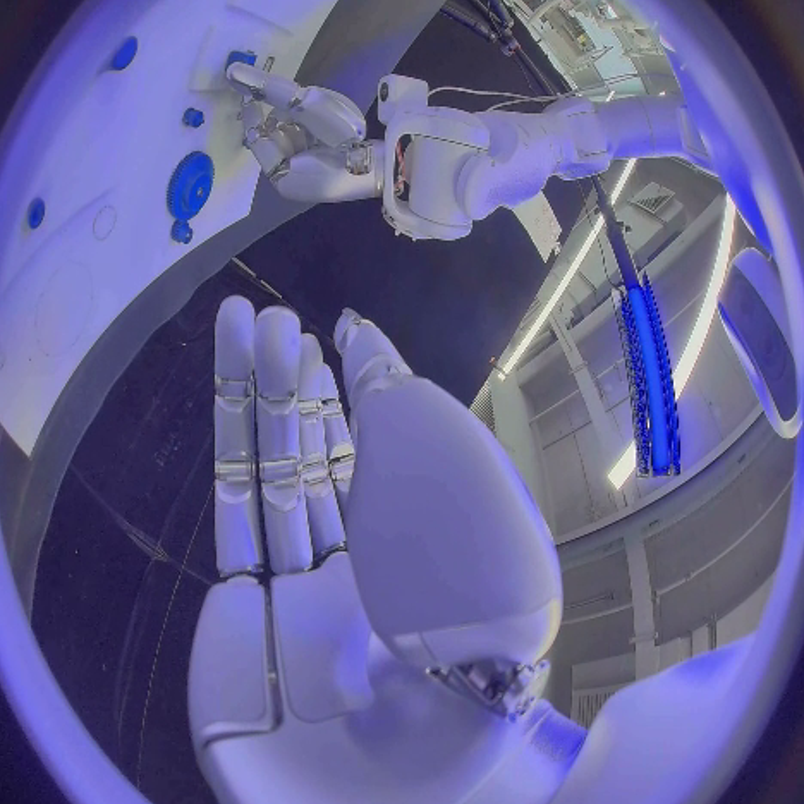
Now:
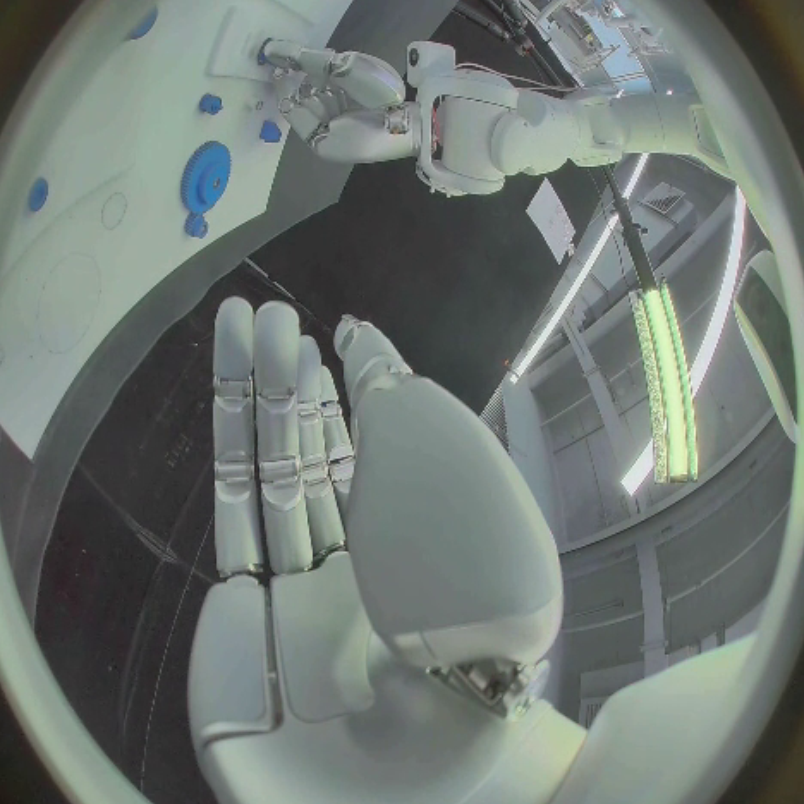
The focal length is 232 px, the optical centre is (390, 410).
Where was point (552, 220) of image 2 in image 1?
[538, 219]
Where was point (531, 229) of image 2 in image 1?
[517, 227]
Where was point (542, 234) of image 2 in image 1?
[528, 233]
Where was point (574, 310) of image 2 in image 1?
[562, 307]
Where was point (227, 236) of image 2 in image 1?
[213, 239]
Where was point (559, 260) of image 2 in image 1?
[545, 258]
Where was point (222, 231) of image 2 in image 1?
[207, 235]
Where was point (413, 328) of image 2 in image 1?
[399, 326]
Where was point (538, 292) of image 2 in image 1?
[524, 290]
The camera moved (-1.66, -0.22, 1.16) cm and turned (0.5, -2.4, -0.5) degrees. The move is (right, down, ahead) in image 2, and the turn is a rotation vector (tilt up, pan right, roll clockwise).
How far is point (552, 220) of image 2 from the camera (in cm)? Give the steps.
Same point in image 1: (538, 219)
Lens distortion: too large to triangulate
Depth by eye: about 85.5 cm
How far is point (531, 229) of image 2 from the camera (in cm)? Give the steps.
Same point in image 1: (517, 227)
Lens distortion: too large to triangulate
Depth by eye: about 87.9 cm
